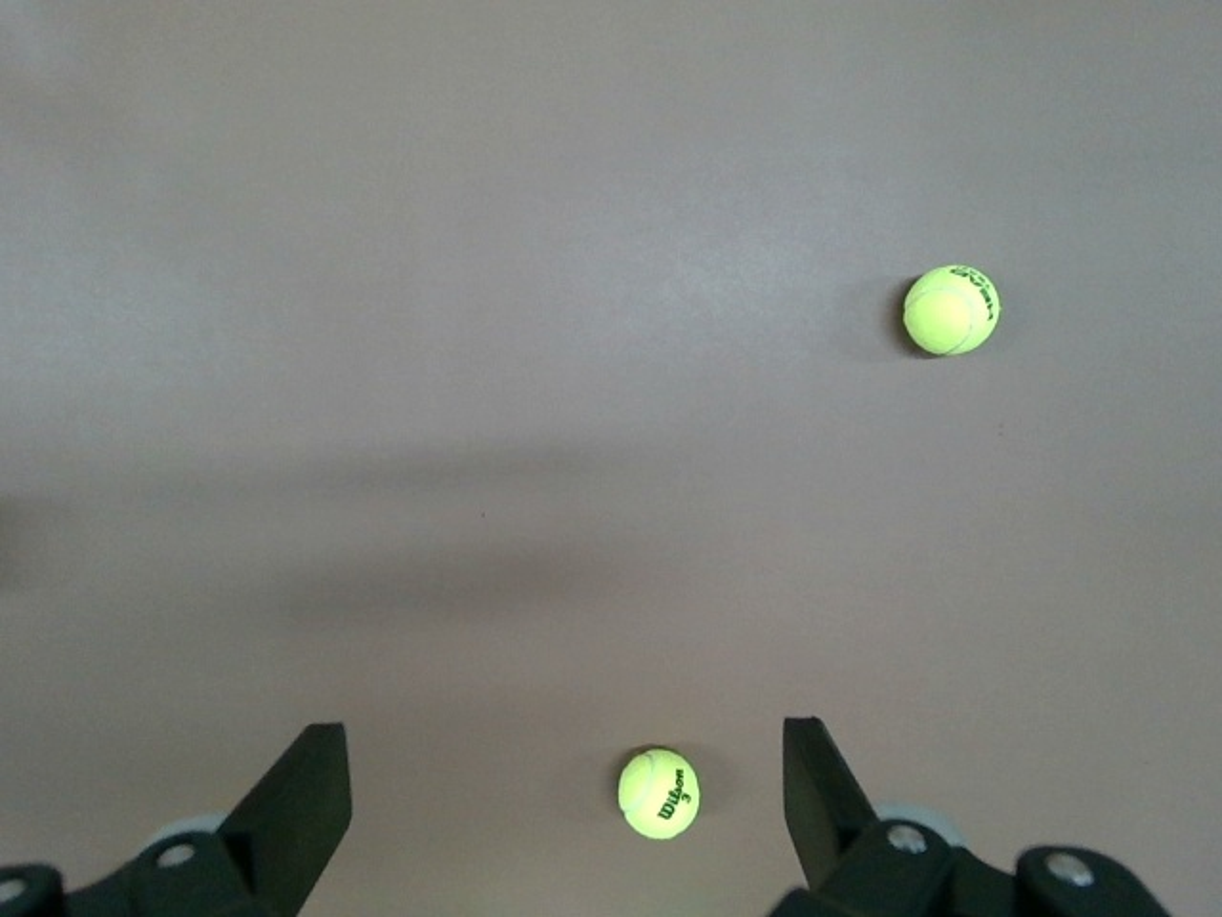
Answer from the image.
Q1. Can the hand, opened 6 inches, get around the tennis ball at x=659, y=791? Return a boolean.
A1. True

